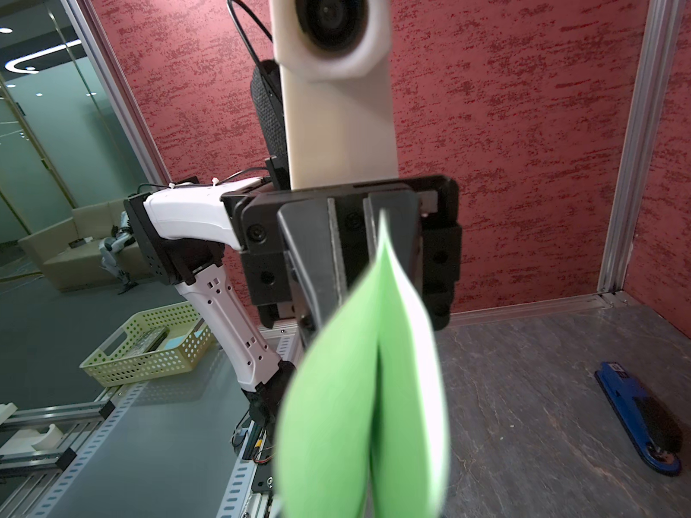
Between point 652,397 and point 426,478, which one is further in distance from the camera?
point 652,397

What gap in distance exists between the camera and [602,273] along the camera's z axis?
70.1 centimetres

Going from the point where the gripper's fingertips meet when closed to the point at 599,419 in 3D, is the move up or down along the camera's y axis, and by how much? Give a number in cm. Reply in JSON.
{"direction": "down", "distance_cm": 18.8}

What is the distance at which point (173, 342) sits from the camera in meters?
0.886

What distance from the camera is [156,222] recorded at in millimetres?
366

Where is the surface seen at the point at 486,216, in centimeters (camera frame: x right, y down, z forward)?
(33.0, -9.5, 66.9)

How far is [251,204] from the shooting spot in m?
0.117

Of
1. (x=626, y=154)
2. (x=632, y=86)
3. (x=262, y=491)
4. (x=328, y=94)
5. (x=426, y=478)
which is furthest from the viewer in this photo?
(x=626, y=154)

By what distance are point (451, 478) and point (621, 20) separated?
774mm

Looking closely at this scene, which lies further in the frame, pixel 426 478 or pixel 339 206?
pixel 339 206

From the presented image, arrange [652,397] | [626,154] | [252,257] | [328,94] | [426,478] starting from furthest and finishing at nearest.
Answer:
1. [626,154]
2. [652,397]
3. [252,257]
4. [328,94]
5. [426,478]

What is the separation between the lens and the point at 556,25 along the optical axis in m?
0.505

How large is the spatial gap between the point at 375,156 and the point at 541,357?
0.625m

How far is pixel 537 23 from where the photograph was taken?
0.507 m

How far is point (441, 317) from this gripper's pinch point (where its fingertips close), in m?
0.064

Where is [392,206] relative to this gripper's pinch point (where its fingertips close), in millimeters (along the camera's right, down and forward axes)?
(13, -66, 4)

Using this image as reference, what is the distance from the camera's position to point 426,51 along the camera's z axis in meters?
0.540

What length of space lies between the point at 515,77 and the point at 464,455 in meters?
0.638

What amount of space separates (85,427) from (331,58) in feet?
3.090

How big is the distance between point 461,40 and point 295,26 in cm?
59.2

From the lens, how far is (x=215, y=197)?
0.285m

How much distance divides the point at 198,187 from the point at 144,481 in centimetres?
54.5

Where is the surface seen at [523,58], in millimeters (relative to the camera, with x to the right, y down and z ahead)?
(336, -354, 532)

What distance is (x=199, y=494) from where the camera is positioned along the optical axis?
1.649 ft

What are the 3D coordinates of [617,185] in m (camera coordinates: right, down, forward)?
(0.595, -0.150, 0.613)

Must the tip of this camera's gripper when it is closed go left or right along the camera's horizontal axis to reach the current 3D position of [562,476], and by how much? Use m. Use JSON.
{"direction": "right", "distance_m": 0.304}

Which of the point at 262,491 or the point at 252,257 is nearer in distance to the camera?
the point at 262,491
